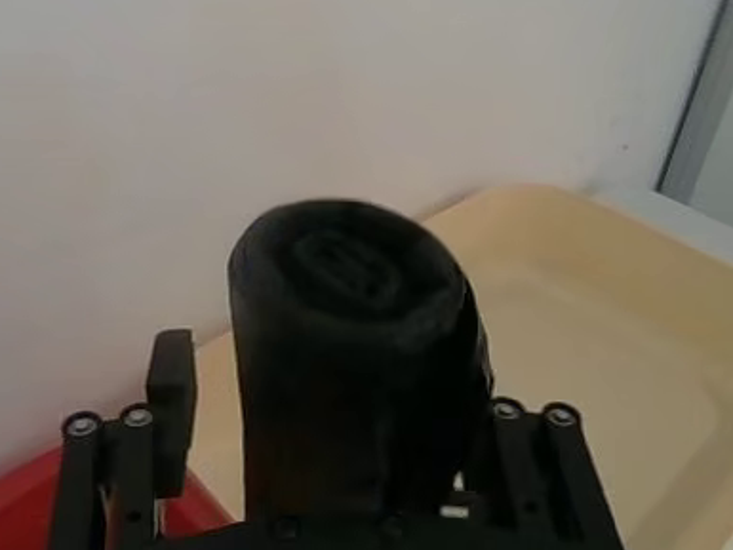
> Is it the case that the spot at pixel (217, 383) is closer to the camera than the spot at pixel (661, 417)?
Yes.
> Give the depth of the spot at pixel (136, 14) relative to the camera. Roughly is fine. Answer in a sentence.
The camera's distance to the spot at pixel (136, 14) comes out to 307 mm.
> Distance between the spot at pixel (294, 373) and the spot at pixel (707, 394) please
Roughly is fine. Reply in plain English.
Straight-line distance, the spot at pixel (294, 373) to the spot at pixel (707, 394): 471 mm.
